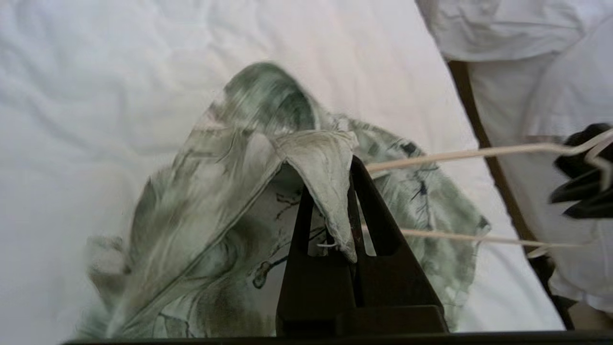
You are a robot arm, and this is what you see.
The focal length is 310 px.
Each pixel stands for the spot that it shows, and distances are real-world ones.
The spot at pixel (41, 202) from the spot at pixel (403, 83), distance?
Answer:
Approximately 45.6 centimetres
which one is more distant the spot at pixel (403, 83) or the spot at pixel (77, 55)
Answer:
The spot at pixel (403, 83)
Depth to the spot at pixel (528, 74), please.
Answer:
Approximately 77.5 centimetres
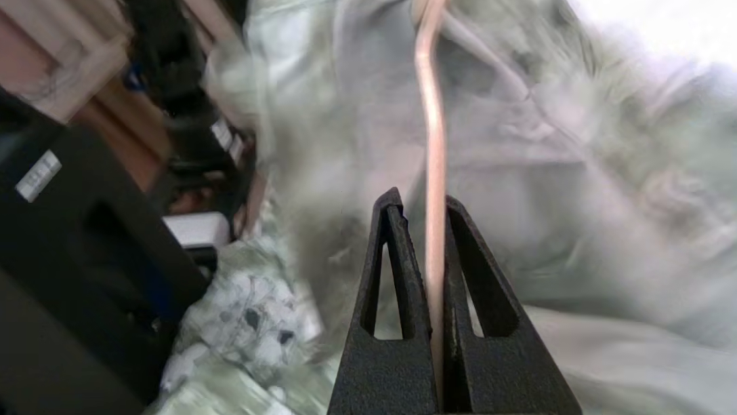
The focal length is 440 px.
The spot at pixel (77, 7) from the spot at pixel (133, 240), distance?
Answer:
Approximately 133.3 centimetres
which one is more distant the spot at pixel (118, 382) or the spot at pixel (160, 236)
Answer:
The spot at pixel (160, 236)
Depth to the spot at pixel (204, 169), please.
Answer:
Approximately 67.1 centimetres
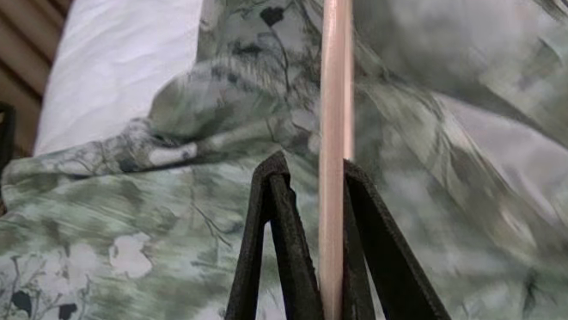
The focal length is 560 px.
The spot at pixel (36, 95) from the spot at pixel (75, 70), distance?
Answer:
Approximately 107.7 centimetres
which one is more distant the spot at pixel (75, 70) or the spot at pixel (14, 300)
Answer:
The spot at pixel (75, 70)
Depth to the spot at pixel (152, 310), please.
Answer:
Approximately 37.0 centimetres
